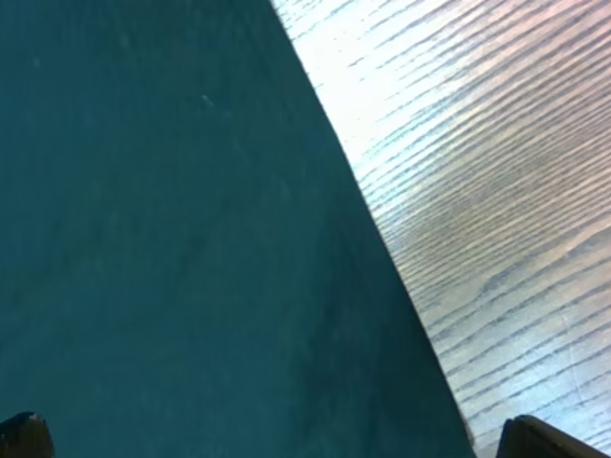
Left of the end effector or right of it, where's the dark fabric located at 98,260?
left

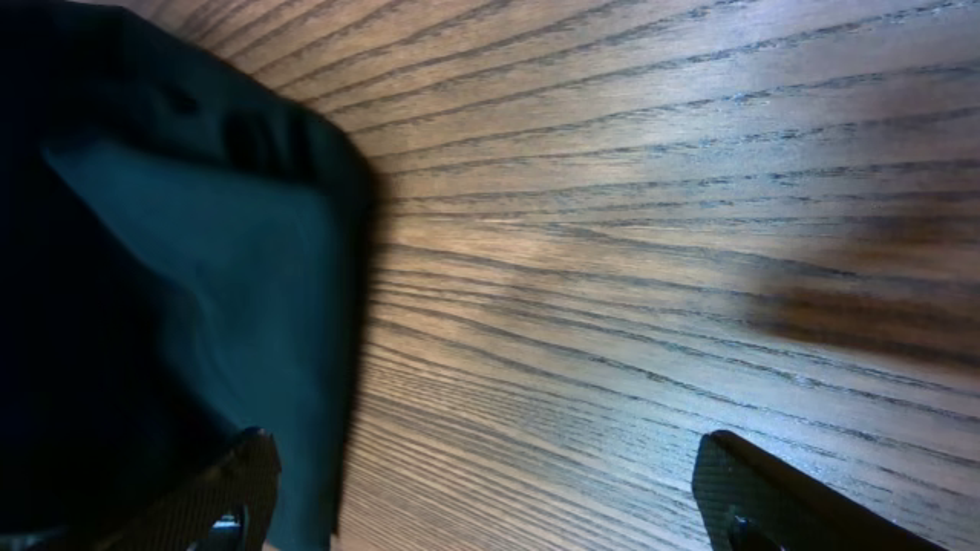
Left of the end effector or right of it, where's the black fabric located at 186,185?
left

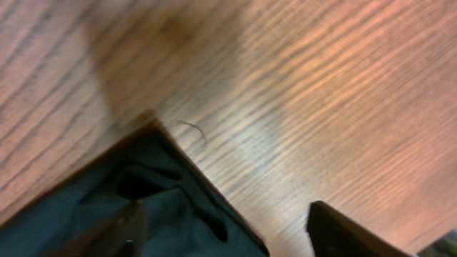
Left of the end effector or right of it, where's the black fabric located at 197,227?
left

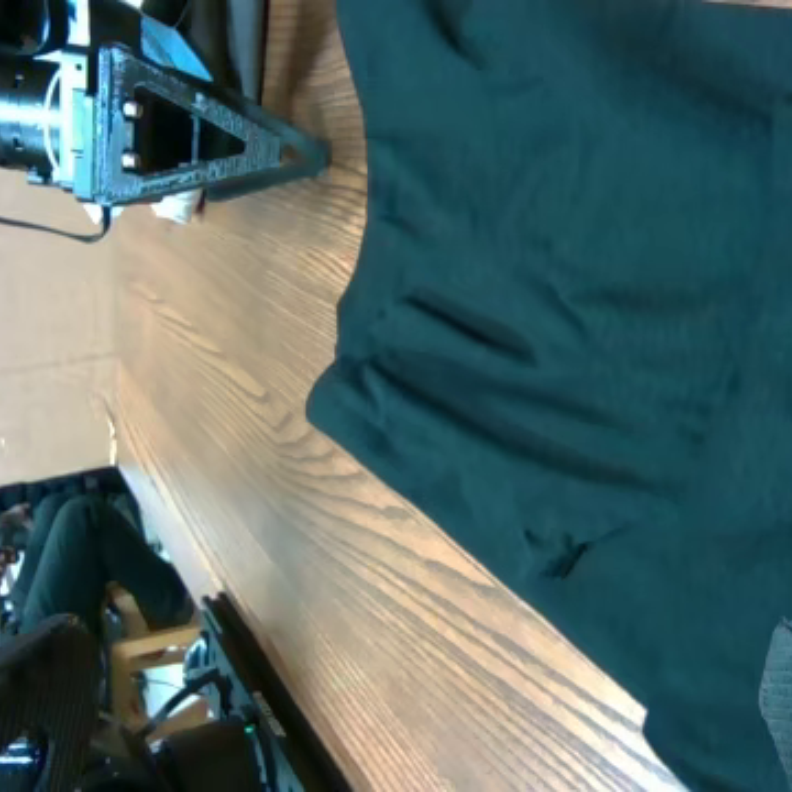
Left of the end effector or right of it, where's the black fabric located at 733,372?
right

